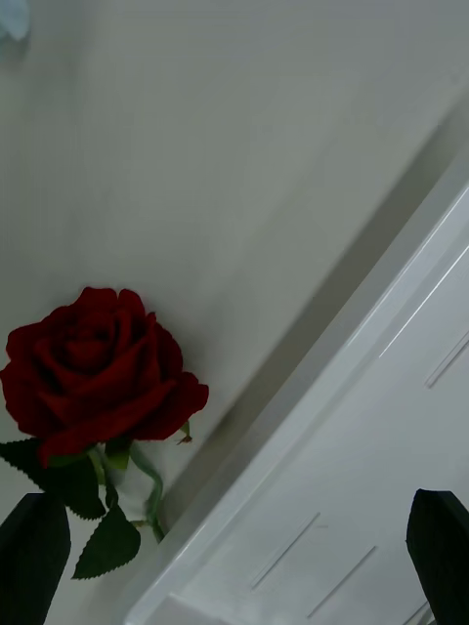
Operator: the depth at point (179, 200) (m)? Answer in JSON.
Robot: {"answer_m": 0.200}
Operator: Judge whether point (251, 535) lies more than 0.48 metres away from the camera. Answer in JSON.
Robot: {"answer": false}
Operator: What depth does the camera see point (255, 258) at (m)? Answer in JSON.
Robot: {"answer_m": 0.208}
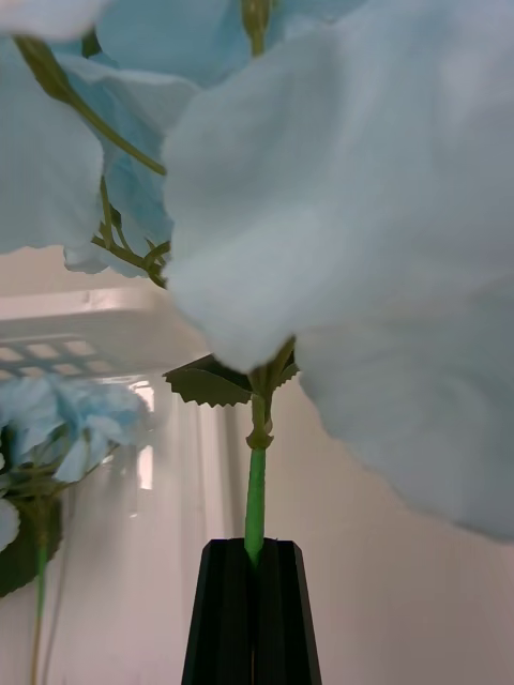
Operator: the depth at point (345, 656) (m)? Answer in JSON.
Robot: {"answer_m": 0.296}
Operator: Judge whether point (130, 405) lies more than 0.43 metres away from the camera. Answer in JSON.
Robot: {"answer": false}
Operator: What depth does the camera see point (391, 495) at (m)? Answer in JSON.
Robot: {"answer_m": 0.327}
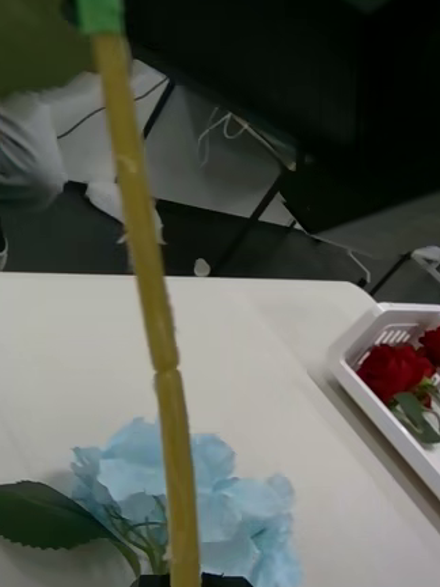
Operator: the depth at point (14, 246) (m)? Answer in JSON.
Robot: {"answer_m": 1.949}
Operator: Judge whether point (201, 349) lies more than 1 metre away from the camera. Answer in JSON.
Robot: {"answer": false}
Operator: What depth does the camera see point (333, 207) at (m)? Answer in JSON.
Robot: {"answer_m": 0.122}
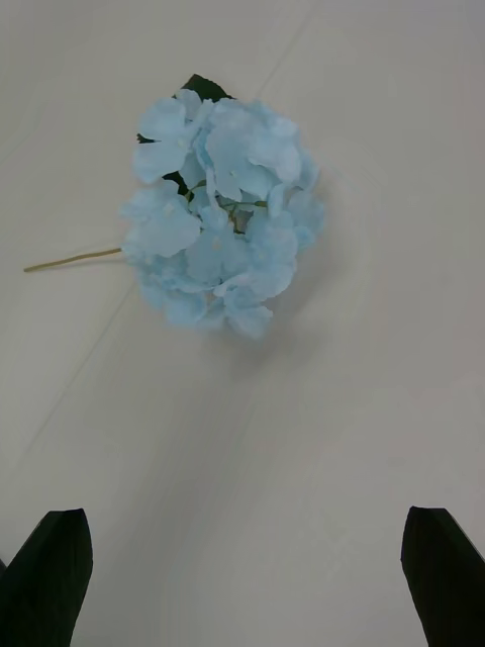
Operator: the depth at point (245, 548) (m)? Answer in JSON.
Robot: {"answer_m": 0.326}
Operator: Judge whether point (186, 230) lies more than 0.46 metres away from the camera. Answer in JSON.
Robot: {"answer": false}
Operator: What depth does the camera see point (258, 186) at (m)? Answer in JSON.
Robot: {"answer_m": 0.243}
